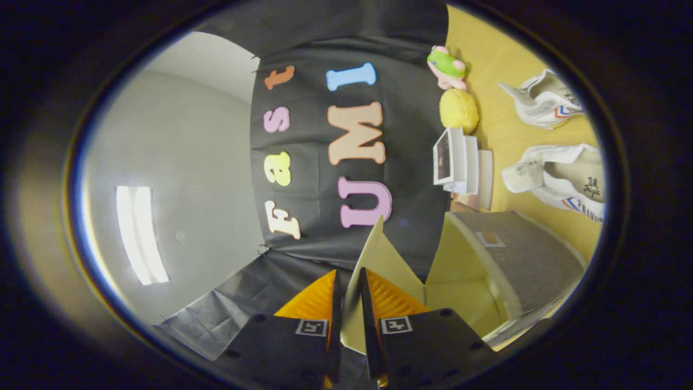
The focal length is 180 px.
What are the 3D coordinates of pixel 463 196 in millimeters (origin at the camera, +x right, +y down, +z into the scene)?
(375, -20, 499)

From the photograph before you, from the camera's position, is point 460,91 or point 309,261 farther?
point 309,261

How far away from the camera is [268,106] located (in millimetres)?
979

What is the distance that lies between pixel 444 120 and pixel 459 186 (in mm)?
274

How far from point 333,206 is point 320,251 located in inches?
14.03

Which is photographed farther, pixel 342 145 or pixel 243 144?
pixel 243 144

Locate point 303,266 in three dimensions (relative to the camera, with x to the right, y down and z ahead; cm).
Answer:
(-29.5, 47.2, 103.5)

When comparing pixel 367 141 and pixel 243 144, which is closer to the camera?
pixel 367 141

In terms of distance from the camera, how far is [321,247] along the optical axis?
108.8 centimetres

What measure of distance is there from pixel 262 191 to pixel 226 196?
1.584 feet

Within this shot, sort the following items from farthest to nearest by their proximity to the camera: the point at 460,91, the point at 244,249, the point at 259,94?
1. the point at 244,249
2. the point at 259,94
3. the point at 460,91

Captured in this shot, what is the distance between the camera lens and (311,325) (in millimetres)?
61

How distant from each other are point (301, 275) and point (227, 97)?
2.013 meters

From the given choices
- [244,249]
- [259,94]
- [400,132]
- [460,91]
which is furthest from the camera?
[244,249]

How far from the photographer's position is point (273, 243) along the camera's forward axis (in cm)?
127.1

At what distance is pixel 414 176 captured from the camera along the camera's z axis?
0.845 meters

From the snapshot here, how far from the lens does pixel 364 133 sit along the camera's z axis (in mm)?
854

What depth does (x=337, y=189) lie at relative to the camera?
0.983 meters

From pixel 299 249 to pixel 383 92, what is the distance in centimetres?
123.2

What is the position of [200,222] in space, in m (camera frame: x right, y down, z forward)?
(-1.273, 0.203, 1.097)

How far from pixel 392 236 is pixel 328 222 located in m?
0.387

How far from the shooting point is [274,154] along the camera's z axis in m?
1.060

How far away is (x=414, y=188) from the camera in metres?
0.861
